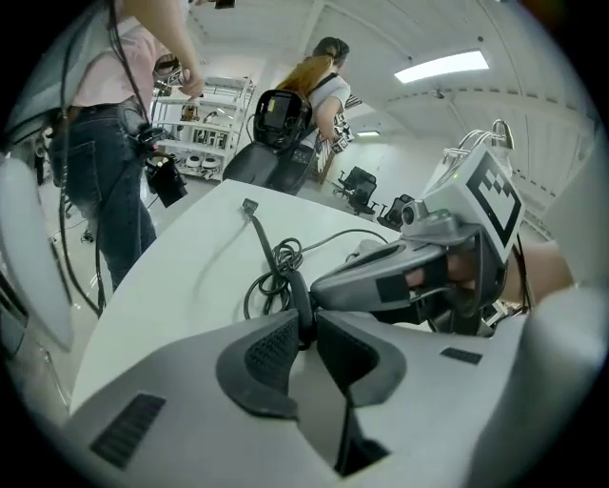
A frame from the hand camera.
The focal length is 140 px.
Q: Which of these two is further from the camera: the point at (362, 198), the inline switch @ (302, 306)?
Options: the point at (362, 198) | the inline switch @ (302, 306)
A: the point at (362, 198)
Q: What's the depth to the point at (435, 223)?
Options: 8.3 cm | 17.2 cm
A: 8.3 cm
Q: please estimate depth for the point at (425, 145)
Options: 233.3 cm | 97.7 cm | 151.0 cm
A: 233.3 cm
Q: how far the inline switch @ (302, 306) from the point at (315, 363)
Options: 3.1 cm | 7.0 cm | 4.7 cm
A: 4.7 cm
Q: If you measured from the camera, how much farther would the point at (400, 213) be than the point at (379, 268)?
Options: 496.0 cm | 259.9 cm
A: 259.9 cm
Q: Estimate how far the point at (245, 307) lies from the point at (400, 213) in the physical scene.
Options: 37.3 cm | 336.1 cm | 77.5 cm | 161.4 cm
A: 336.1 cm
Q: What's the camera's distance to the point at (315, 363)?
Options: 9.1 cm | 13.6 cm
A: 9.1 cm
Q: Give me the depth of the point at (245, 307).
Options: 10.5 cm | 50.1 cm | 109.4 cm | 22.9 cm
A: 10.5 cm
